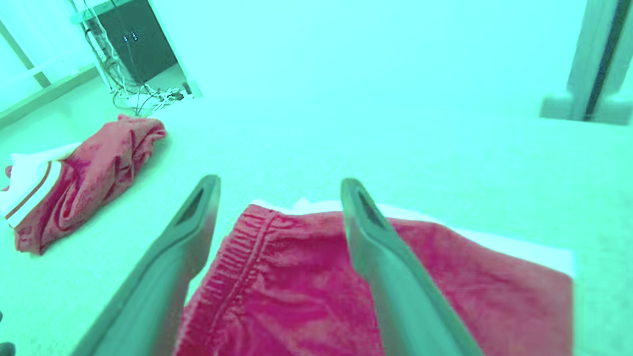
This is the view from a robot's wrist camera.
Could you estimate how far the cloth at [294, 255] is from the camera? about 15.2 cm
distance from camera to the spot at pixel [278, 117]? about 38.8 cm
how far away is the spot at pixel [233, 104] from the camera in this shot about 46.6 cm
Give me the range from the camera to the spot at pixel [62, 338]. about 20.0 cm
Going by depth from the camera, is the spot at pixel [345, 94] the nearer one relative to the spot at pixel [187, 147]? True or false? false
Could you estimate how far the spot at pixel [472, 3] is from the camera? about 47.0 cm
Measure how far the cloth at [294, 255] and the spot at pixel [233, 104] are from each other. about 36.8 cm
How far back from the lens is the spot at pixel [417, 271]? about 7.5 cm
